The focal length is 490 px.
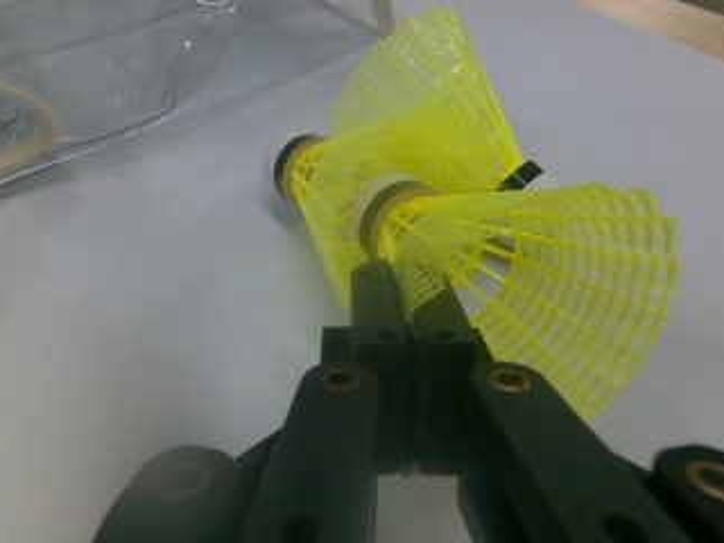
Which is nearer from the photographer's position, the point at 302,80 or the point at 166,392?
the point at 166,392

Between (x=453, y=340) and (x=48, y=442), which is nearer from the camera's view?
(x=453, y=340)

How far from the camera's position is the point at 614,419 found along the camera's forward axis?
0.416ft

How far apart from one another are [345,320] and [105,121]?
157mm

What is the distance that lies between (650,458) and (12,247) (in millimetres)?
217

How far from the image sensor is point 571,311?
130 millimetres

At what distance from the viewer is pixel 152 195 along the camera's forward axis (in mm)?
195

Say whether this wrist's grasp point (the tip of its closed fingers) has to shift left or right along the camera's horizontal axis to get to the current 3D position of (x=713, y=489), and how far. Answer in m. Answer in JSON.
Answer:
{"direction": "right", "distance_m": 0.032}

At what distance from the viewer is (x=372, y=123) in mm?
163

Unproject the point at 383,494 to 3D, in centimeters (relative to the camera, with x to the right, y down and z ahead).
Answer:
(0.5, 5.6, 12.4)

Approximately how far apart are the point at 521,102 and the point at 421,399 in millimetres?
193

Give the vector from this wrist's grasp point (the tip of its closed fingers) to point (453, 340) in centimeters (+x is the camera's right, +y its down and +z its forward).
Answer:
(0.8, 0.4, -3.5)

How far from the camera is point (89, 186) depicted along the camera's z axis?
199 mm

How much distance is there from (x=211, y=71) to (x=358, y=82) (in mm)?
124

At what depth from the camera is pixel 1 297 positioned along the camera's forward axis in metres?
0.164

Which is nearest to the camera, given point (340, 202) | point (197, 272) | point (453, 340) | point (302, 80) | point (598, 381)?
point (453, 340)

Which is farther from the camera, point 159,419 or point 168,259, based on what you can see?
point 168,259

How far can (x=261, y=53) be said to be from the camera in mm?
263

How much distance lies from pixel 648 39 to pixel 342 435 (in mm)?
293

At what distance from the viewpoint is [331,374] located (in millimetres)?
72

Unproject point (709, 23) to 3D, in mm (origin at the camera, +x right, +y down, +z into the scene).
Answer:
(223, -159, 319)

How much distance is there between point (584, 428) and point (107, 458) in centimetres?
12.2

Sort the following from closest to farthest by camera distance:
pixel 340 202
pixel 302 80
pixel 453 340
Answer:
1. pixel 453 340
2. pixel 340 202
3. pixel 302 80

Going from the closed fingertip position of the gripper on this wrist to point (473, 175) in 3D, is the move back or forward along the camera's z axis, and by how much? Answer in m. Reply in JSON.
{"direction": "forward", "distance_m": 0.045}

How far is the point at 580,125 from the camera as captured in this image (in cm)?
21.9

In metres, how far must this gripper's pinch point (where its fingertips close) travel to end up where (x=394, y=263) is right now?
0.008

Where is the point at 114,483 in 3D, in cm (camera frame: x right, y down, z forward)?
(-6.5, 5.5, 12.6)
